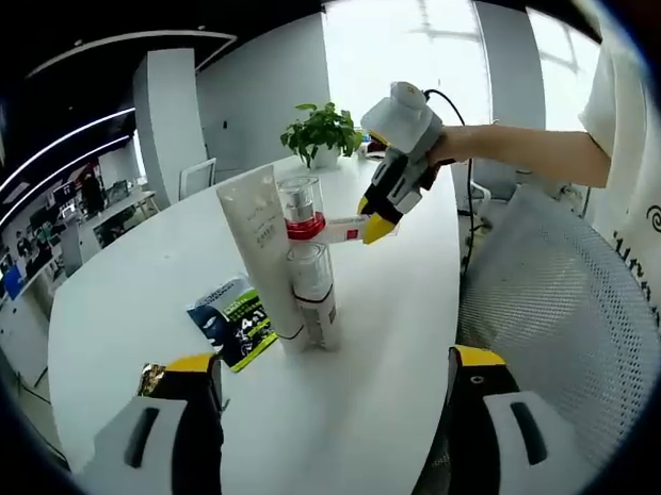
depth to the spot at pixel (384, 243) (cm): 40.3
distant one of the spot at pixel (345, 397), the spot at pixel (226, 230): spot at pixel (226, 230)
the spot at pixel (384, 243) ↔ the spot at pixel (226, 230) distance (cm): 38.7
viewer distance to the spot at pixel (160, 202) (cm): 226.1
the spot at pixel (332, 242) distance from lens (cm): 29.2
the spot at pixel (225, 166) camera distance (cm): 313.8
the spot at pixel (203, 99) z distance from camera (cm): 262.3
